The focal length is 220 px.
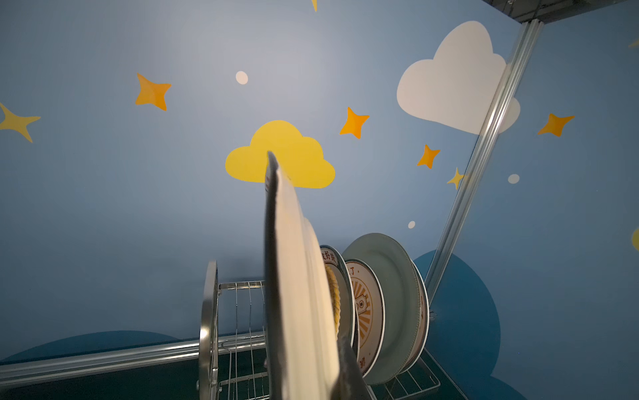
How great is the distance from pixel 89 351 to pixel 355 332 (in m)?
0.64

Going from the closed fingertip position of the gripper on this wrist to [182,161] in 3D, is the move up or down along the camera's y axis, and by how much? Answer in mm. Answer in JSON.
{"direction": "up", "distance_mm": 159}

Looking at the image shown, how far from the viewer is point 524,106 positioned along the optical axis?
0.59 metres

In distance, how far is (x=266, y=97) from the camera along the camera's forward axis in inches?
17.44

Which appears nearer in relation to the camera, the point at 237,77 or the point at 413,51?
the point at 237,77

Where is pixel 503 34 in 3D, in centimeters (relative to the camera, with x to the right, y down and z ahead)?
(47.8, -44.2, 56.9)

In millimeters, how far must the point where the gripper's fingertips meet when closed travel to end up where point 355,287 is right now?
311

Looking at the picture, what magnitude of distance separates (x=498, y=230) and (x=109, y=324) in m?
1.03

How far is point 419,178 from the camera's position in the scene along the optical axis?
0.66 m

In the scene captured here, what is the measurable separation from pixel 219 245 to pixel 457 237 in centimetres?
74.0

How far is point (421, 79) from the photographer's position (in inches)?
21.28

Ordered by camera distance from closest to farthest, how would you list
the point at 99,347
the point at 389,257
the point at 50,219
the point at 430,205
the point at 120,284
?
1. the point at 389,257
2. the point at 50,219
3. the point at 120,284
4. the point at 99,347
5. the point at 430,205

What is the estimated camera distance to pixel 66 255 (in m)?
0.43

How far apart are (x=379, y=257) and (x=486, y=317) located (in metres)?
0.53

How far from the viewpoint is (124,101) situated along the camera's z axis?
1.235 ft

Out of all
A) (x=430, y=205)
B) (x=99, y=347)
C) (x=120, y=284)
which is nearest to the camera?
(x=120, y=284)

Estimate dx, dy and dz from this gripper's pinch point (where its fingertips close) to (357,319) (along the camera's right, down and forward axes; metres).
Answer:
(0.057, 0.071, 0.201)

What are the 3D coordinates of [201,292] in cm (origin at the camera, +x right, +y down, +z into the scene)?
(-28.4, 16.7, 56.0)

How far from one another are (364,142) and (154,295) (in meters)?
0.60

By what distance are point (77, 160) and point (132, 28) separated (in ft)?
0.74

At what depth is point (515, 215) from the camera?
60.5 cm

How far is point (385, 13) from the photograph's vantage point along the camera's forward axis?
1.500 feet

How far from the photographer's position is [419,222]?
73.3 centimetres

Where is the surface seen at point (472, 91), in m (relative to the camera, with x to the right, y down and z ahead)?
(0.427, -0.327, 0.604)

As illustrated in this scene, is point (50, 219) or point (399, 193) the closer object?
point (50, 219)

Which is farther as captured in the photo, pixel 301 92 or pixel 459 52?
pixel 459 52

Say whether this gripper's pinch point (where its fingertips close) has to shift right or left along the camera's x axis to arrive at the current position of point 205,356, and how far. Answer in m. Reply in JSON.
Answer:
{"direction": "left", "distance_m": 0.120}
